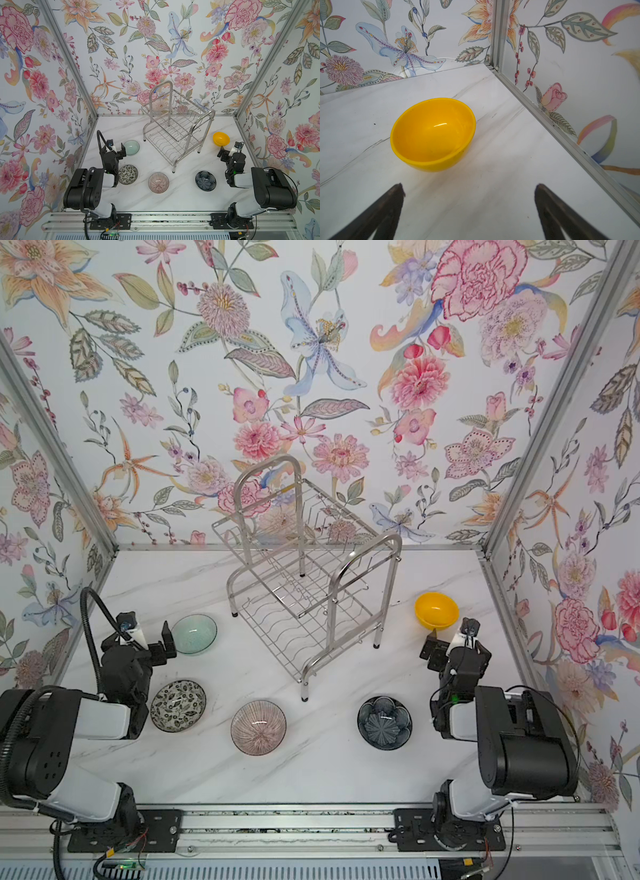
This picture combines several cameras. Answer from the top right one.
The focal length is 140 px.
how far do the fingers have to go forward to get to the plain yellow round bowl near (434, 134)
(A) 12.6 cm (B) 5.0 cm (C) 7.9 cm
A

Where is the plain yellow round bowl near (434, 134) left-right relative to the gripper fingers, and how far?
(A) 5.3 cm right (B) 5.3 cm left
B

